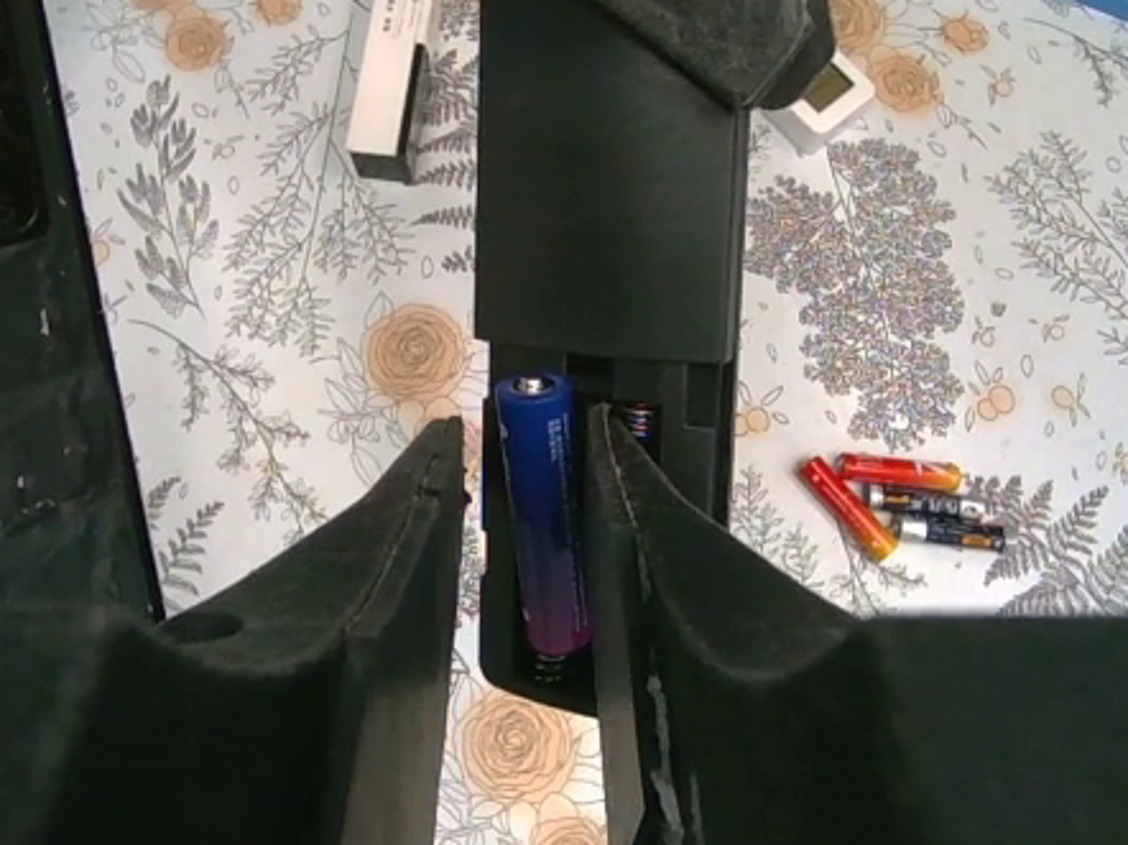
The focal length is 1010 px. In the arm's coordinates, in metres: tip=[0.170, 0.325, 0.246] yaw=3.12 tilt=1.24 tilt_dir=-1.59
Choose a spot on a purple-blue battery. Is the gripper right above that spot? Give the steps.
Purple-blue battery: at (537, 402)
Spot straight below the gripper: (525, 438)
Error right in the image: about 0.002 m
Error up in the image: about 0.001 m
Image right, in the arm's axes = (cos(yaw), sin(yaw)) = (cos(3.12), sin(3.12)) = (-1.000, 0.022)
Image up, in the arm's axes = (-sin(yaw), cos(yaw)) = (-0.022, -1.000)
Move = error right * image right + error up * image up = 0.002 * (-1.000, 0.022) + 0.001 * (-0.022, -1.000) = (-0.002, -0.001) m
Target = tip + move = (0.170, 0.325) + (-0.002, -0.001) = (0.168, 0.324) m
Distance to move = sqrt((-0.002)^2 + (-0.001)^2) = 0.002 m
Lined up (within 0.02 m)? 0.002 < 0.02, so yes
